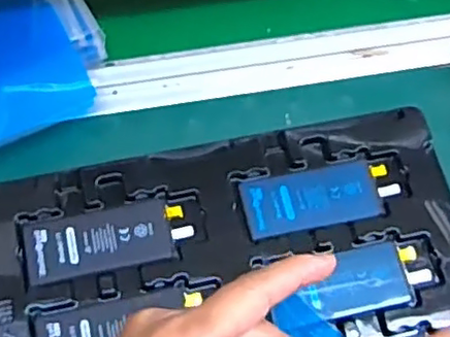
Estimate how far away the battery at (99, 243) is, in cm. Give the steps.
Edges: (24, 257), (171, 230)
True size: about 10.3 cm
Apparent size = sqrt((171 - 24)^2 + (257 - 230)^2) = 149 px
Focal length: about 650 px
Depth = focal length * true size / apparent size = 650 * 10.3 / 149 = 44.9 cm
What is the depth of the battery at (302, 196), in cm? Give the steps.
Edges: (243, 212), (376, 186)
True size: about 9.7 cm
Apparent size = sqrt((376 - 243)^2 + (212 - 186)^2) = 136 px
Depth = focal length * true size / apparent size = 650 * 9.7 / 136 = 46.4 cm
